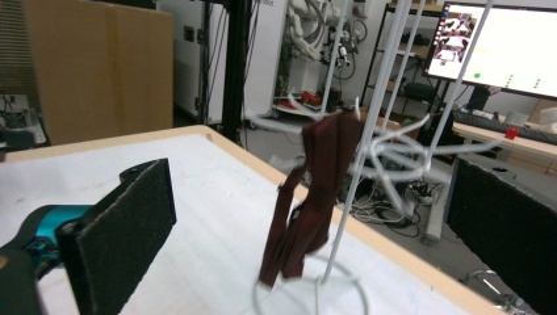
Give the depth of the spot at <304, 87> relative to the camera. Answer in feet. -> 10.9
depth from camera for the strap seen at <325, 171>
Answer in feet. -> 0.6
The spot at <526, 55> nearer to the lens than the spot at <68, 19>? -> yes
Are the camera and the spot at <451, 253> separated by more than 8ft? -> no
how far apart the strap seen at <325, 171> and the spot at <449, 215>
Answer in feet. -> 0.4
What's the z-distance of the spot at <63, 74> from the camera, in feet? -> 5.4
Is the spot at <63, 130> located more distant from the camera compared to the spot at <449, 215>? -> yes
